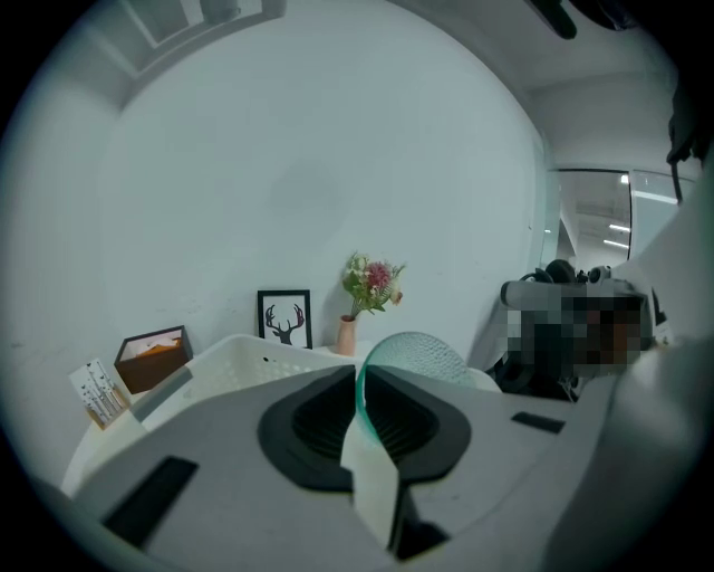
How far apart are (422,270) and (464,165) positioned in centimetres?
47.6

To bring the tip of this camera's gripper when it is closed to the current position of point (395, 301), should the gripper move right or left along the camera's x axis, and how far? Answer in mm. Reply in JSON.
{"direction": "right", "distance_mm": 82}

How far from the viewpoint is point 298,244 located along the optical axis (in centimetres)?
41.5

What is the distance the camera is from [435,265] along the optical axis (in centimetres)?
59.1

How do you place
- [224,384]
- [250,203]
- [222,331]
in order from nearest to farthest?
[224,384], [250,203], [222,331]

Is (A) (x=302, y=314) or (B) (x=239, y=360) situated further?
(A) (x=302, y=314)

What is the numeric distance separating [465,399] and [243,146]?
1.804 feet

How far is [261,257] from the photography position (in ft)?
1.27

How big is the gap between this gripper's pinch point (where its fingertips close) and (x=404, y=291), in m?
0.49

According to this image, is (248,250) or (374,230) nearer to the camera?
(248,250)

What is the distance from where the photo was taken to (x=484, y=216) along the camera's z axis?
623 mm

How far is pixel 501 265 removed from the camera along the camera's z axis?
0.75 meters

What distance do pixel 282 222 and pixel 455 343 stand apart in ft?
2.92

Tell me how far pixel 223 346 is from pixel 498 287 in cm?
113.3

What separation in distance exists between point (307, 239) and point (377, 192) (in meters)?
0.24

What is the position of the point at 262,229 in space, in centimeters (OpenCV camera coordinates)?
(-23.5, -13.5, 36.9)

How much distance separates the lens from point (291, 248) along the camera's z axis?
412 millimetres

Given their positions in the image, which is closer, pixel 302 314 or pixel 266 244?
pixel 266 244

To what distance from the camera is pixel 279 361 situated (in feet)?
0.65

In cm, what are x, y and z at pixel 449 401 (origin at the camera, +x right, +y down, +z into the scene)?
(4.0, 5.2, 6.1)

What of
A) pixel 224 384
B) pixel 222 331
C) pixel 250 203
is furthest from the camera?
pixel 222 331

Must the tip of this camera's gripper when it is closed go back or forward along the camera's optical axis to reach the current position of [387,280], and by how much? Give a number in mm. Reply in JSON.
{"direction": "forward", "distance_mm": 270}

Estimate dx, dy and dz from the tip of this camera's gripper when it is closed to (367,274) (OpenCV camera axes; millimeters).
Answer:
(12, -76, 257)

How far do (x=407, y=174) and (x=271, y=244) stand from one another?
17.74 inches

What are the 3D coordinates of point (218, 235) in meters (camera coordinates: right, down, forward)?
(-0.344, -0.121, 0.333)

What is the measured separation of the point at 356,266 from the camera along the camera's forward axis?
429mm

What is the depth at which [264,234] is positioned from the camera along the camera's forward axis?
1.228 feet
